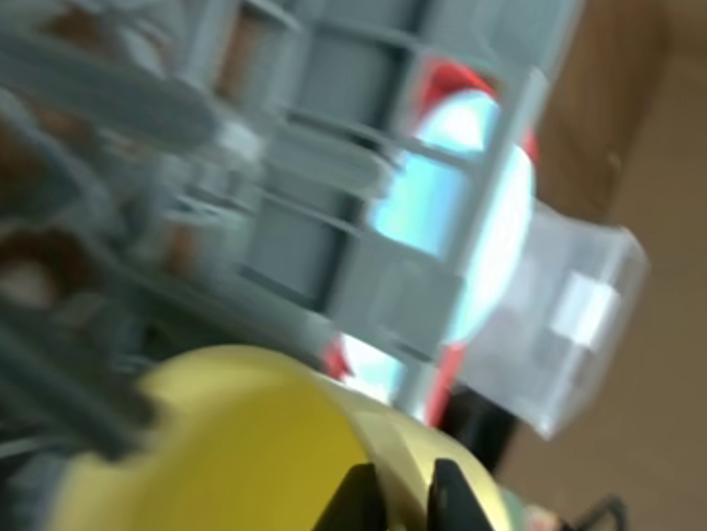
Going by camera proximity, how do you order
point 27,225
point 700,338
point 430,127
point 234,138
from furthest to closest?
point 700,338
point 430,127
point 27,225
point 234,138

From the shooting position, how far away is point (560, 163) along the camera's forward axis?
0.622m

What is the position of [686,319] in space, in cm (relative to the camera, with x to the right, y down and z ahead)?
(50.9, 8.2, 90.5)

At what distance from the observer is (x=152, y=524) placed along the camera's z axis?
0.442ft

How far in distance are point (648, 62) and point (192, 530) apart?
0.849 metres

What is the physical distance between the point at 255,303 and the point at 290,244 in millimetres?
24

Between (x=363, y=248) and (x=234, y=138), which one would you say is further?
(x=363, y=248)

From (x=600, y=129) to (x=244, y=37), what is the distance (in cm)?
61.1

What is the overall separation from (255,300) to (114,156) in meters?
0.067

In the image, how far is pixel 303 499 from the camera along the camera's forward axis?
13.6 centimetres

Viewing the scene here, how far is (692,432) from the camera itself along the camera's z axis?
89.7 cm

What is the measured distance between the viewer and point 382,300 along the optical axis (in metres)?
0.200

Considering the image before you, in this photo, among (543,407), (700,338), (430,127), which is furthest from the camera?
(700,338)

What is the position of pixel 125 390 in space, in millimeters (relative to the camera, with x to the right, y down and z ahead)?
(-46, 25, 129)

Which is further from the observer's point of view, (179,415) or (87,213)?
(87,213)

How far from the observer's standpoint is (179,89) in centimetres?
10.1

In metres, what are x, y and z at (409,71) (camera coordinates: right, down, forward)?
(0.018, -0.061, 0.197)

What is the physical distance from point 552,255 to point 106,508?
1.379 feet

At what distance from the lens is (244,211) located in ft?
0.734

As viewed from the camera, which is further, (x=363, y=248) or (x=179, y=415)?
(x=363, y=248)

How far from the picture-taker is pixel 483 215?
185 millimetres

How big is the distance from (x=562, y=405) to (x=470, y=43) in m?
0.373

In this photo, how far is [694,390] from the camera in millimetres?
897
